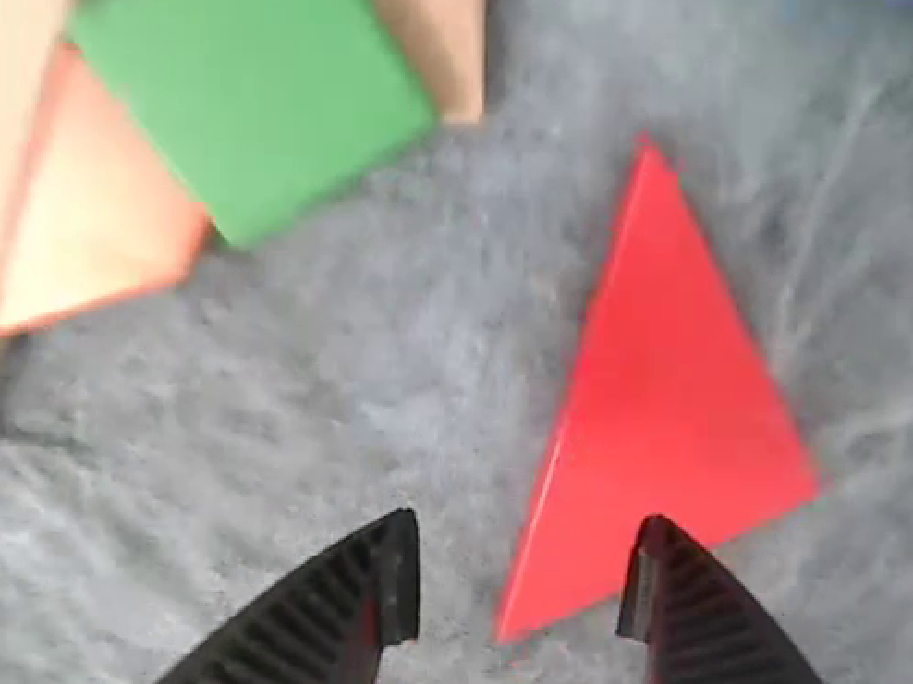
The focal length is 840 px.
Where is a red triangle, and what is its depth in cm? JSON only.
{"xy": [675, 427], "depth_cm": 15.2}
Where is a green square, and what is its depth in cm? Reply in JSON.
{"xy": [263, 76], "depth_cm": 11.6}
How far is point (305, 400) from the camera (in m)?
0.152
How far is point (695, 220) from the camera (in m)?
0.138
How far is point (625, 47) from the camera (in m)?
0.128
